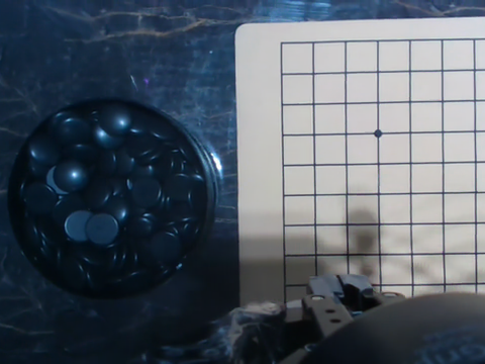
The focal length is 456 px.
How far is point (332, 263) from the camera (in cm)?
34.3
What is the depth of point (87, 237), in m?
0.29
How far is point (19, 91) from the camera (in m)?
0.34
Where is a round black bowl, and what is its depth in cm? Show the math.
Pixel: (201, 166)
Opposite edges: (48, 280), (166, 115)
Apparent size = √((166 − 48)² + (280 − 115)²) = 203 px
Physical size ≈ 13.0 cm
Depth = focal length × physical size / apparent size = 456 × 13.0 / 203 = 29.2 cm
